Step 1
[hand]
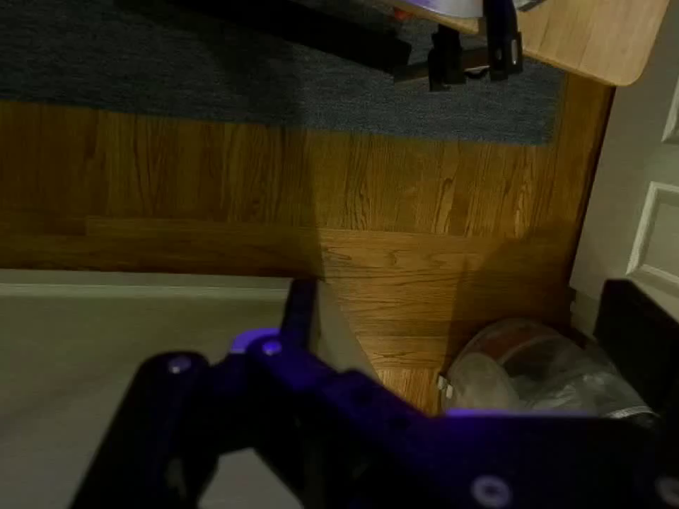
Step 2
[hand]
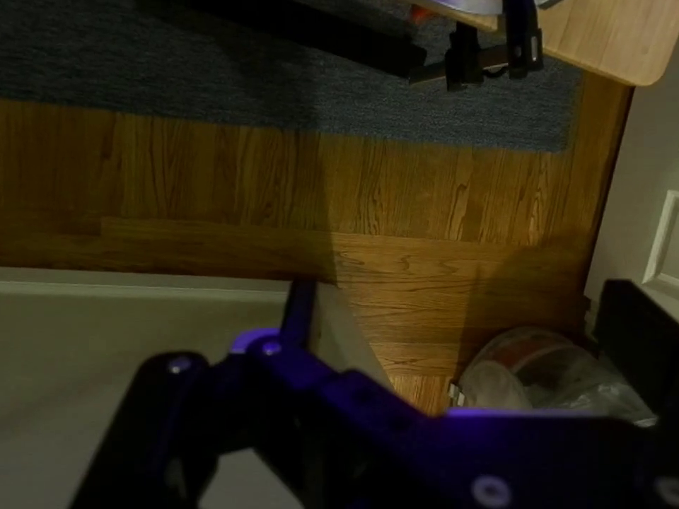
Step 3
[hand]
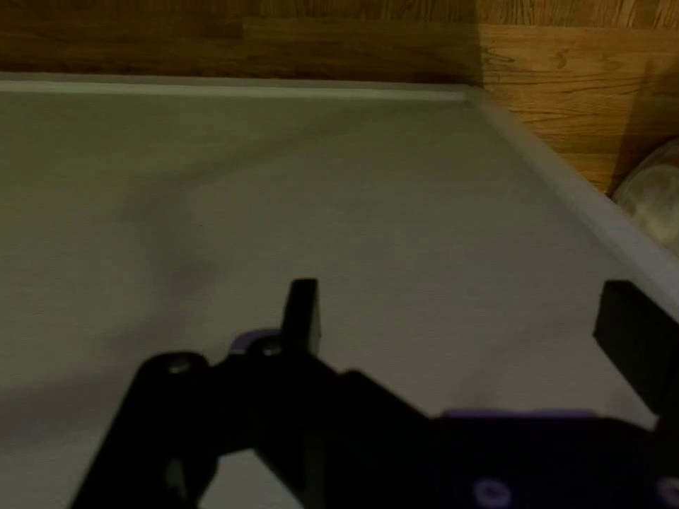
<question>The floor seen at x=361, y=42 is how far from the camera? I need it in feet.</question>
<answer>4.0</answer>
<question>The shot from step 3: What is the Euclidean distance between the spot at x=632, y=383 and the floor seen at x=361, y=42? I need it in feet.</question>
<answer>4.0</answer>
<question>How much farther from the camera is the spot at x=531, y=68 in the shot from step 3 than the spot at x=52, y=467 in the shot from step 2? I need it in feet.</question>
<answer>2.2</answer>
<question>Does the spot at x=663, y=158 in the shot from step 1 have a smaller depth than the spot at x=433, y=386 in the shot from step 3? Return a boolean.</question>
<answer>False</answer>
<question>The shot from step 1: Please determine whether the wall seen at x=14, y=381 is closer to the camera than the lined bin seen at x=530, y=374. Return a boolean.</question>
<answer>True</answer>
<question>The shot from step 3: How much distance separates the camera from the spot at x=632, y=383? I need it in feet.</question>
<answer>0.5</answer>
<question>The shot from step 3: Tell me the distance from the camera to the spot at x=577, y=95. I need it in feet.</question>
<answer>4.3</answer>
